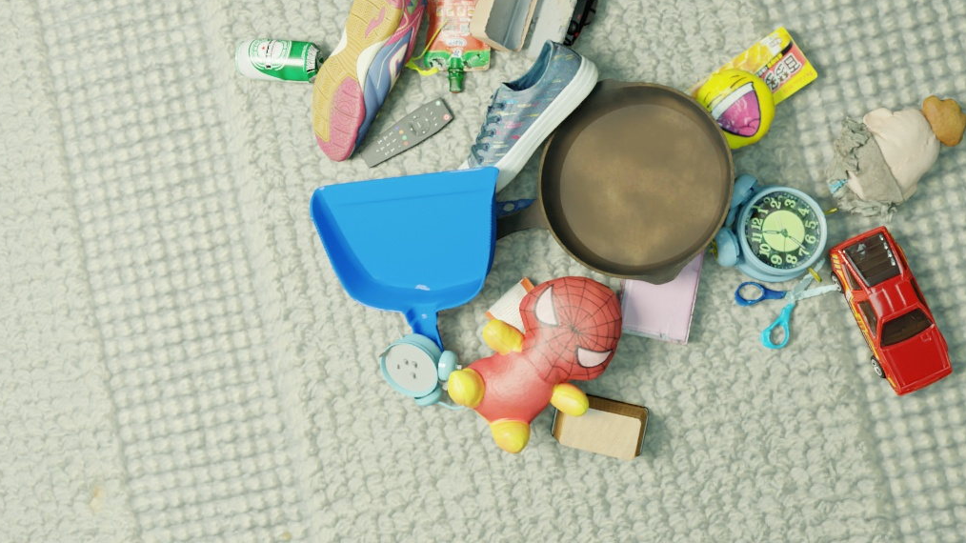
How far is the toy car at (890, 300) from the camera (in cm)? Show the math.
Edge pixels: (854, 236), (924, 386)
Physical size parallel to the image plane ~ 19.3 cm
Apparent size = sqrt((924 - 854)**2 + (386 - 236)**2) = 166 px
Focal length ~ 870 px
Distance = focal length * physical size / apparent size = 870 * 19.3 / 166 = 101.2 cm
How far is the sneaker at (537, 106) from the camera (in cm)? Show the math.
Edge pixels: (570, 48), (462, 169)
Physical size parallel to the image plane ~ 19.3 cm
Apparent size = sqrt((570 - 462)**2 + (169 - 48)**2) = 162 px
Distance = focal length * physical size / apparent size = 870 * 19.3 / 162 = 103.6 cm
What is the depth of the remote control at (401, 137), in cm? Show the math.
Edge pixels: (364, 161), (448, 106)
Physical size parallel to the image plane ~ 12.6 cm
Apparent size = sqrt((448 - 364)**2 + (161 - 106)**2) = 100 px
Distance = focal length * physical size / apparent size = 870 * 12.6 / 100 = 109.6 cm
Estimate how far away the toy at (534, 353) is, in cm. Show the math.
Edge pixels: (601, 282), (501, 448)
Physical size parallel to the image plane ~ 22.3 cm
Apparent size = sqrt((601 - 501)**2 + (448 - 282)**2) = 194 px
Distance = focal length * physical size / apparent size = 870 * 22.3 / 194 = 100.0 cm
